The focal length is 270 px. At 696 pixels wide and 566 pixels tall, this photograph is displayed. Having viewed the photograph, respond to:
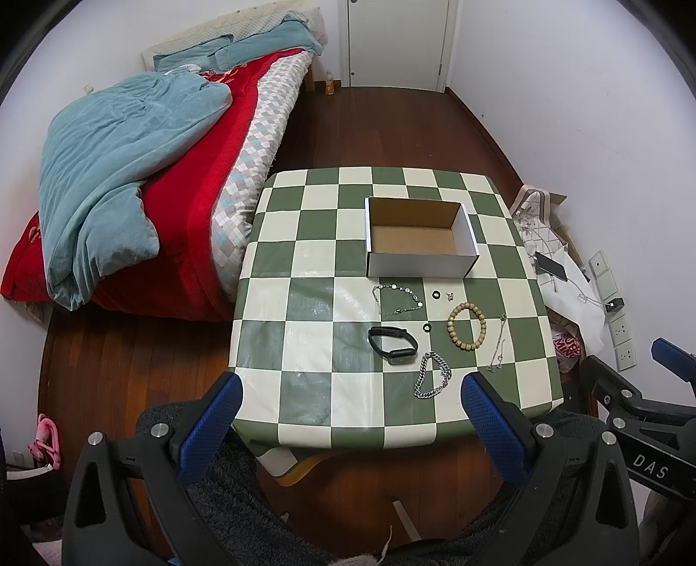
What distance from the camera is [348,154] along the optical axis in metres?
1.283

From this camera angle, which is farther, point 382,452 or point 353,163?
point 353,163

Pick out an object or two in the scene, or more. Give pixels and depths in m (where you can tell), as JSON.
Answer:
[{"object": "closed door", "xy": [396, 44]}, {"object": "empty white cardboard box", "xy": [420, 237], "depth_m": 0.473}, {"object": "wooden bead bracelet", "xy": [466, 327]}, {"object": "thin silver chain", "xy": [498, 344]}, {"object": "bed", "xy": [174, 183], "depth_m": 0.496}, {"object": "thin beaded chain", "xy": [398, 298]}]

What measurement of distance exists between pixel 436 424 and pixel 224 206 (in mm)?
560

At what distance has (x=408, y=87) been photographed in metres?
1.780

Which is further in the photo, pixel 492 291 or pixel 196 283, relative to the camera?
pixel 196 283

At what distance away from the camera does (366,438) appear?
0.328 m

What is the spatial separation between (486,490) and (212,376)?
98.2cm

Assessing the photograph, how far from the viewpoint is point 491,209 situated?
514 mm

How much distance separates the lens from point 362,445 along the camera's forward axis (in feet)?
1.076

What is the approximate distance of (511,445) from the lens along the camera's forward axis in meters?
0.064

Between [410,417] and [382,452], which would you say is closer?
[410,417]

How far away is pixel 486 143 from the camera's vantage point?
1.364m

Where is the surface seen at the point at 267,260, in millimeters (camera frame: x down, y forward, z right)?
(-62, 456, -147)

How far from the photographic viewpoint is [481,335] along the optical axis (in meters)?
0.385

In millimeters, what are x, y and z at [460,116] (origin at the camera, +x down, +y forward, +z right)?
(-1367, 1571, 836)

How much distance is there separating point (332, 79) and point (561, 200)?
1956mm

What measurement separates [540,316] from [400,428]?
32.5 cm
